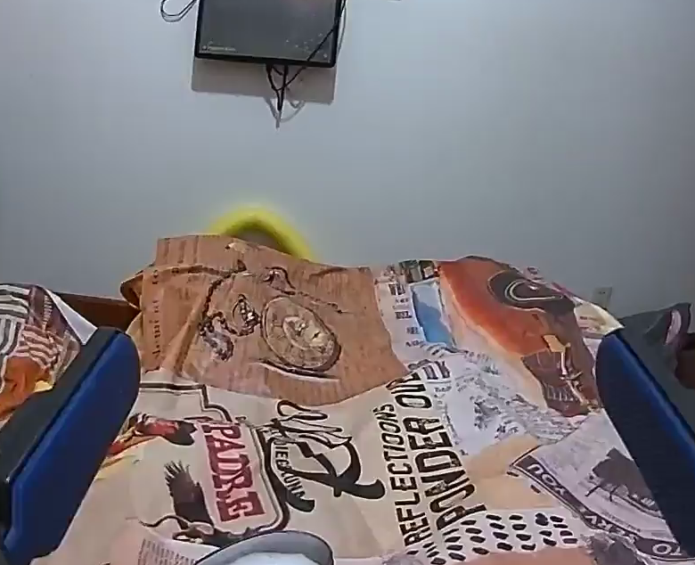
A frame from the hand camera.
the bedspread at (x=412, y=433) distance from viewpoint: 0.55m
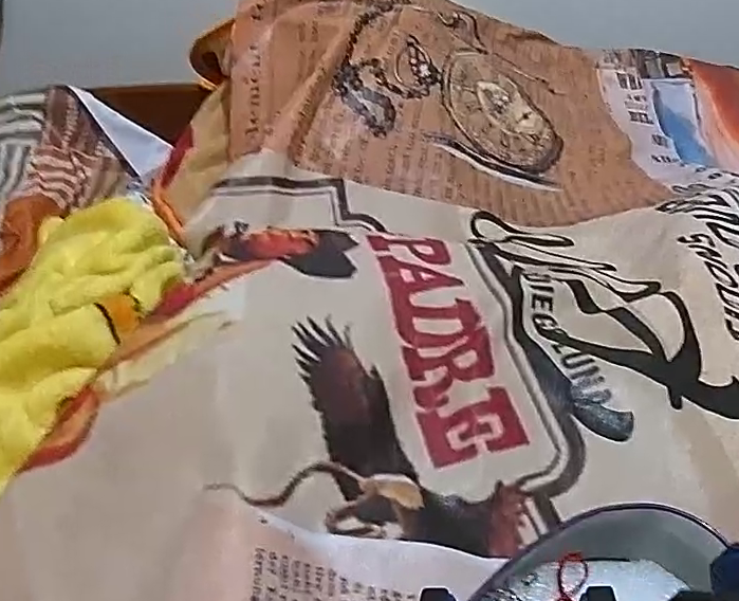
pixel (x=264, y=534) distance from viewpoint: 0.18m
